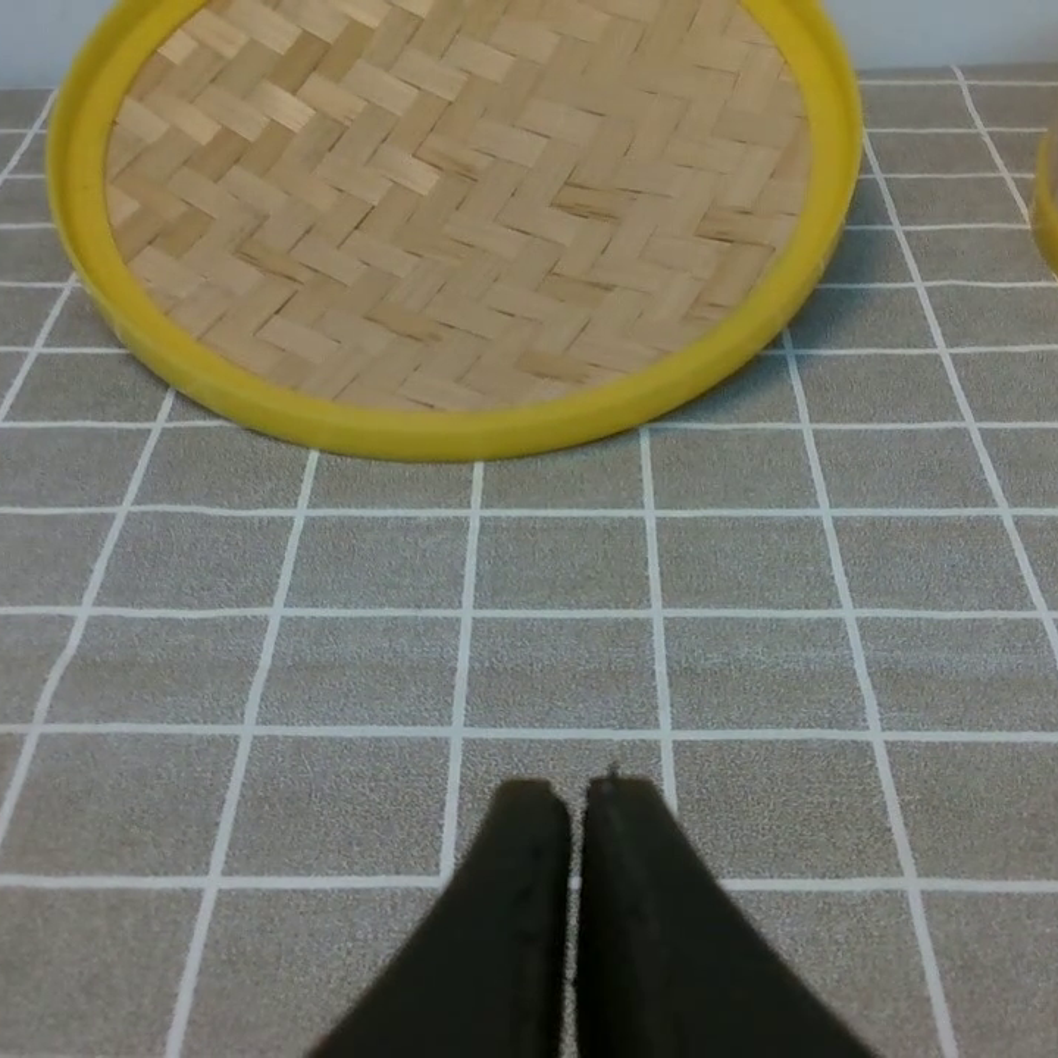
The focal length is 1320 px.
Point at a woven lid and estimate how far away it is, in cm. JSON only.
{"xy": [454, 221], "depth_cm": 43.6}
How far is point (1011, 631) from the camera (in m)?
0.323
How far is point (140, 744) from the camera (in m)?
0.294
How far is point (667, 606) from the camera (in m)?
0.328
